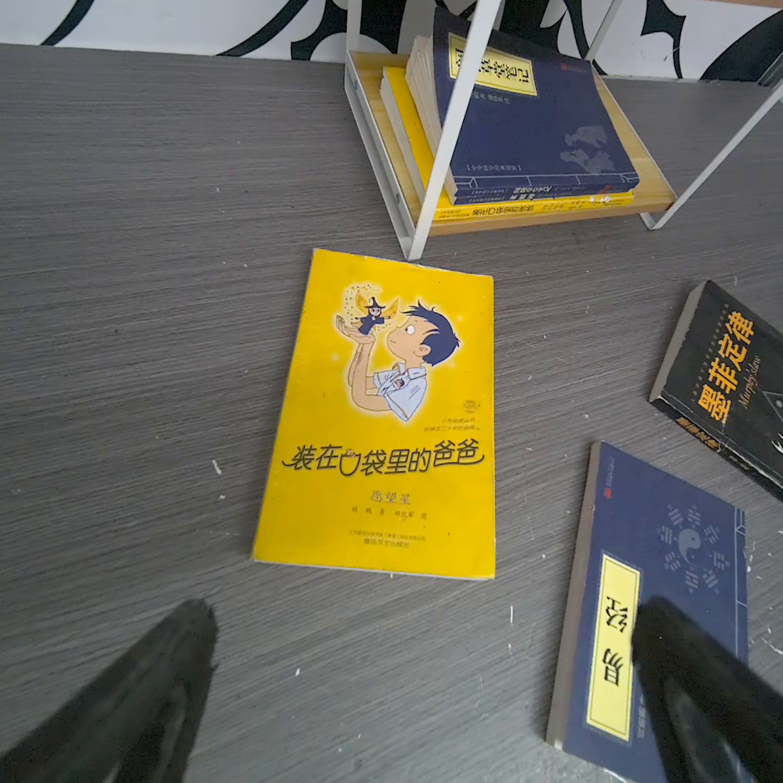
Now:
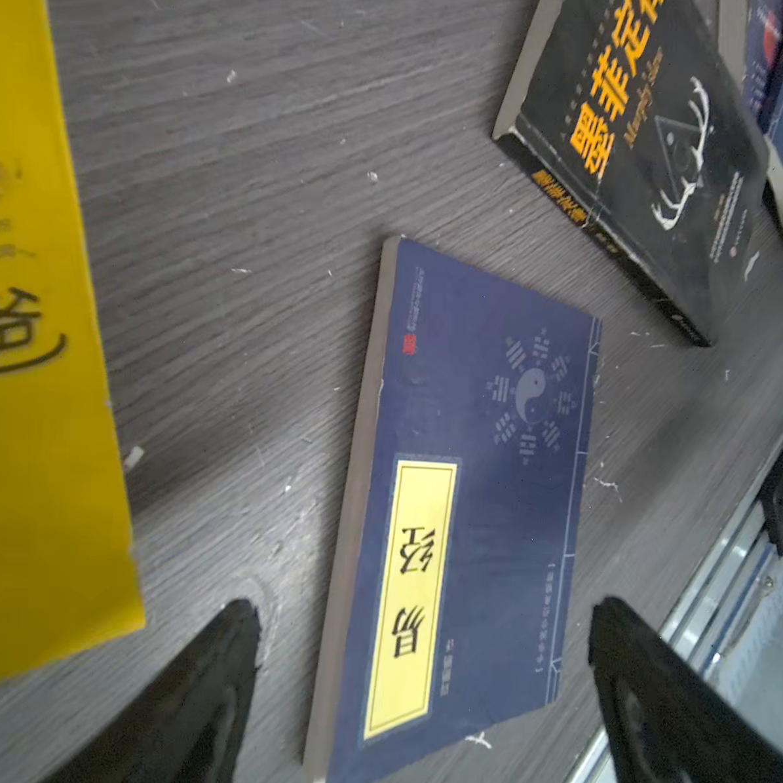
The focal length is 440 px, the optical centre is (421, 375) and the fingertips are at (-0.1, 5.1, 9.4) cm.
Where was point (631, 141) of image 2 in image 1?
[745, 404]
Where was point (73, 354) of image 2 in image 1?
[485, 462]
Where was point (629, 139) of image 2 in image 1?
[743, 403]
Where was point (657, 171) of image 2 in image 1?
[772, 422]
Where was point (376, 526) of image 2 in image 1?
[592, 587]
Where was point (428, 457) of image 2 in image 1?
[621, 559]
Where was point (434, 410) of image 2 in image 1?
[624, 533]
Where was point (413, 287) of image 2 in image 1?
[609, 466]
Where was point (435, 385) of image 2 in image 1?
[623, 519]
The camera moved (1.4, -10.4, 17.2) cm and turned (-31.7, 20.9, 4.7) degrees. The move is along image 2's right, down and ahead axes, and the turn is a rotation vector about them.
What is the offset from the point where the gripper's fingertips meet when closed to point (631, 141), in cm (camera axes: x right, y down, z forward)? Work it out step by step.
Same point in image 1: (745, 404)
Lens distortion: small
With the camera's turn undone = (745, 404) rotated by (31.7, -20.9, -4.7) degrees = (556, 137)
Shift in x = 556 - 631 = -75 px
Pixels from centre = 556 - 421 = 135 px
Depth = (focal length * move right - pixels from centre * move ahead) / shift = (440 * 1.4 - 135 * 17.2) / (-75) = (616 - 2322) / (-75) = -1706 / (-75) = 22.7 cm
Right of the camera ≈ 10.8 cm
Down from the camera ≈ -11.3 cm
Offset = (right, down, depth) - fingertips = (10.8, -11.3, 22.7) - (-0.1, 5.1, 9.4) = (10.9, -16.4, 13.3) cm
Would closing now pinch that exact spot? no
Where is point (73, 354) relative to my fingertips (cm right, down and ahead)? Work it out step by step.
Same point in image 1: (485, 462)
Lens distortion: small
With the camera's turn undone = (485, 462) rotated by (31.7, -20.9, -4.7) degrees = (314, 208)
Shift in x = 314 - 73 = 241 px
Pixels from centre = 314 - 421 = -107 px
Depth = (focal length * move right - pixels from centre * move ahead) / shift = (440 * 1.4 - (-107) * 17.2) / 241 = (616 - (-1840.4)) / 241 = 2456.4 / 241 = 10.2 cm
Right of the camera = (x - centre x) * depth / focal length = (73 - 421) * 10.2 / 440 = -8.1 cm
Down from the camera = (y - centre y) * depth / focal length = (354 - 375) * 10.2 / 440 = -0.5 cm
Offset = (right, down, depth) - fingertips = (-8.1, -0.5, 10.2) - (-0.1, 5.1, 9.4) = (-8.0, -5.6, 0.8) cm
Would closing now pinch that exact spot? no
